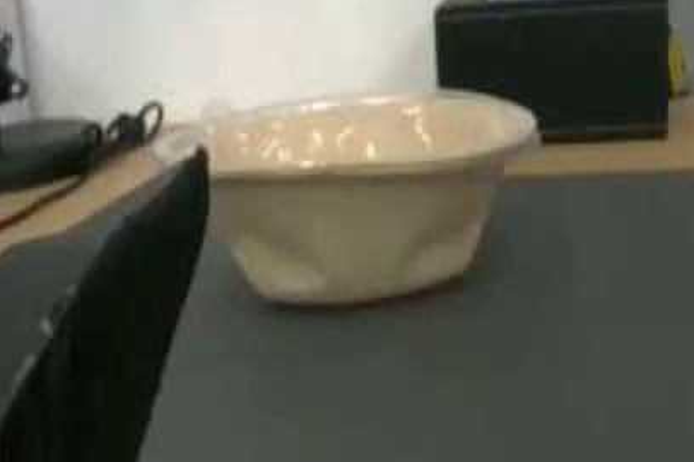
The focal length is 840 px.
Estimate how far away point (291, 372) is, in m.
0.409
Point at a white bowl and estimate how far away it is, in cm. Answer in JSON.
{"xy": [346, 199], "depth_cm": 42.0}
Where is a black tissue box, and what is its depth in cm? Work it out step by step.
Pixel: (580, 59)
Edges: (436, 71), (667, 61)
Size in the image = √((667 - 436)² + (71 - 61)²) = 231 px
Actual size ≈ 19.6 cm
Depth = focal length · actual size / size in the image = 840 · 19.6 / 231 = 71.3 cm
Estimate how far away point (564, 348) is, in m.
0.413
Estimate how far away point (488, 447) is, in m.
0.349
